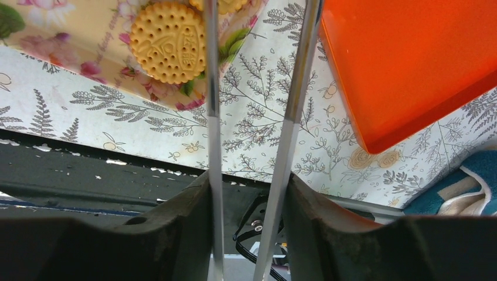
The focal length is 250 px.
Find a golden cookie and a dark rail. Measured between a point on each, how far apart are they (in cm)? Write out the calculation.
Golden cookie: at (168, 42), depth ≈ 15.2 cm
Dark rail: at (88, 175), depth ≈ 20.9 cm
Difference in the image plane ≈ 12.3 cm
Depth difference = 20.9 − 15.2 = 5.7 cm
Straight-line distance = √(difference in the image plane² + depth difference²) = √(12.3² + 5.7²) = 13.6 cm
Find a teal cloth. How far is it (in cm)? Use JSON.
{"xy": [462, 187], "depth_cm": 33.3}
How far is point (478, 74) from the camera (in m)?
0.257
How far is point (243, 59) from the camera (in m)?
0.186
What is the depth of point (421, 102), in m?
0.261
